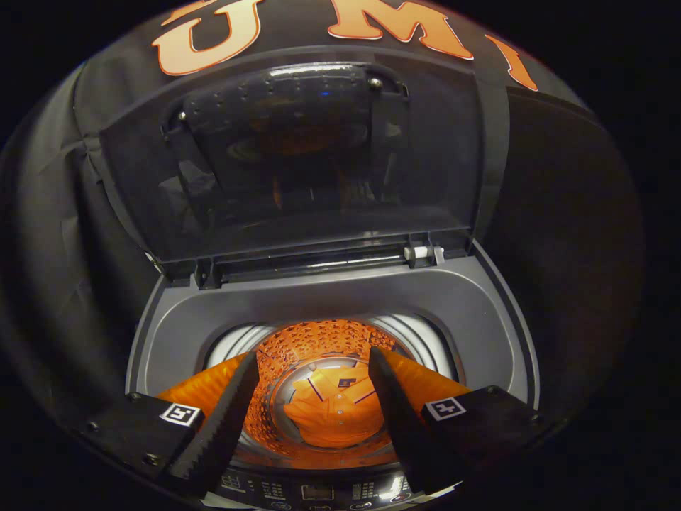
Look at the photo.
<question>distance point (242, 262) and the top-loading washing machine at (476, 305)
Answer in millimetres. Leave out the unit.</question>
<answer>259</answer>
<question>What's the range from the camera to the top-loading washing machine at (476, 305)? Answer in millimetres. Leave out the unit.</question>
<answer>211</answer>
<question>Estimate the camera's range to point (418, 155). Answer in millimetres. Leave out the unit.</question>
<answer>189</answer>
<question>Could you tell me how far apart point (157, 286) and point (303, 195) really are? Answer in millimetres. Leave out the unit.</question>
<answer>224</answer>
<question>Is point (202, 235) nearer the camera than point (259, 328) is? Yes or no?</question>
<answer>yes</answer>
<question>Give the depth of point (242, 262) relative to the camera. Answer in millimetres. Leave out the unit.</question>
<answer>241</answer>
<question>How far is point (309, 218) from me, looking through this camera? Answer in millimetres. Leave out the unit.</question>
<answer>222</answer>
